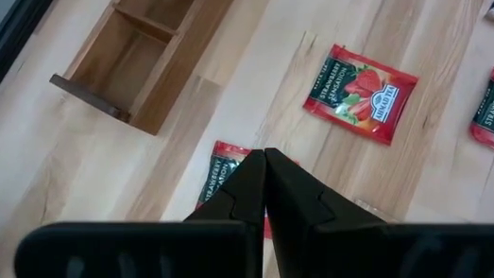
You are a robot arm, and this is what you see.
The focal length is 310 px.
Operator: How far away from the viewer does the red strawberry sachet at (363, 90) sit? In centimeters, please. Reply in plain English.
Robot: It's roughly 25.8 cm from the lens.
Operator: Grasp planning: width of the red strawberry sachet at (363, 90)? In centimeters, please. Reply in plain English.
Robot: It measures about 7.4 cm.
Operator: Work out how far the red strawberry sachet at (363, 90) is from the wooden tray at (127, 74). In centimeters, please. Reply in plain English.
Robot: Around 21.6 cm, point to point.
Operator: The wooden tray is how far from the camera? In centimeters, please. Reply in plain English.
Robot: About 29.5 cm.
